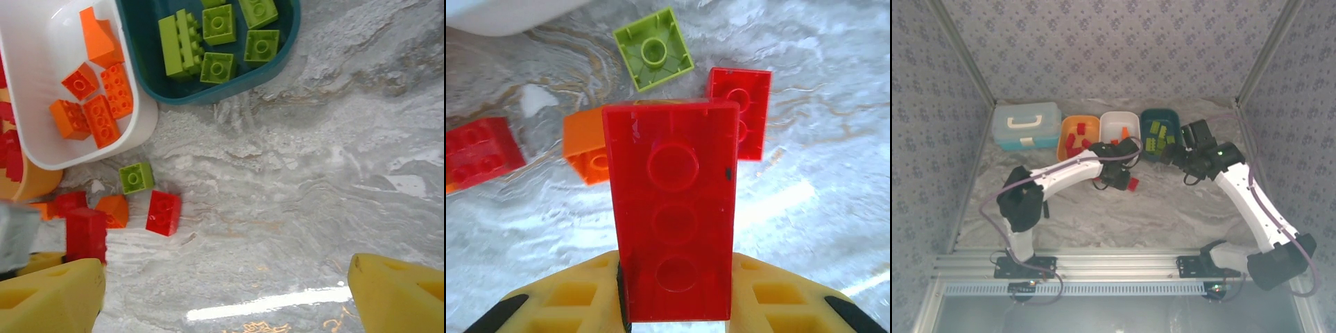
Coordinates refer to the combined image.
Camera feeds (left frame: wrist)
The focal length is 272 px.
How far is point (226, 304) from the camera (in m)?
0.309
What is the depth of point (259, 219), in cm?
29.7
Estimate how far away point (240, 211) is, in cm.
30.4
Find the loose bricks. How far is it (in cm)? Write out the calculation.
Pixel: (164, 211)
Endpoints: (160, 234), (167, 193)
Apparent size = sqrt((167 - 160)^2 + (234 - 193)^2) = 42 px
Actual size: about 4.8 cm
Distance = focal length * actual size / apparent size = 272 * 4.8 / 42 = 31.1 cm
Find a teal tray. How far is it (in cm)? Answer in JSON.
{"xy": [207, 94], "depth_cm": 24.8}
